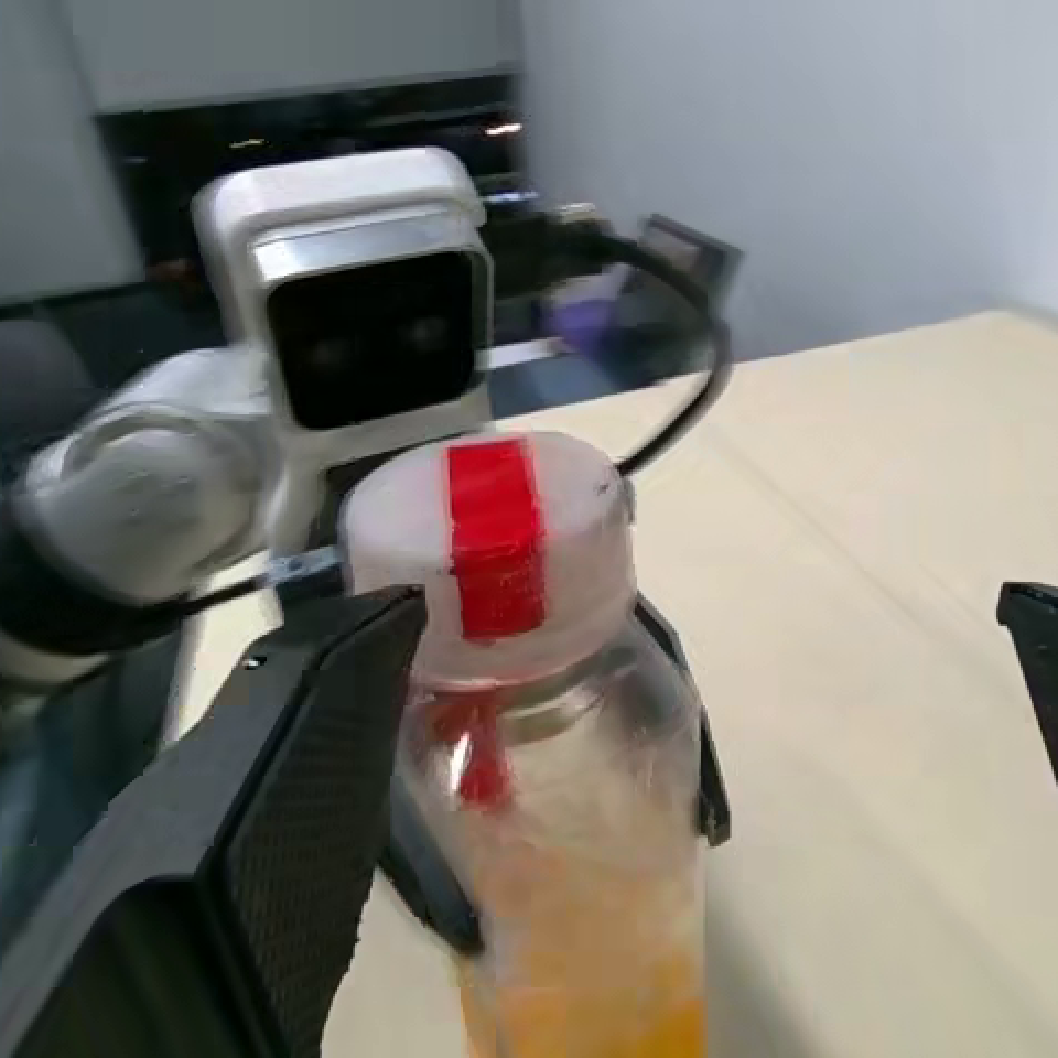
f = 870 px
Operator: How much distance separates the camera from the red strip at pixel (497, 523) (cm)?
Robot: 11.9 cm
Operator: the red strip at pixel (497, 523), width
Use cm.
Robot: 1.2 cm
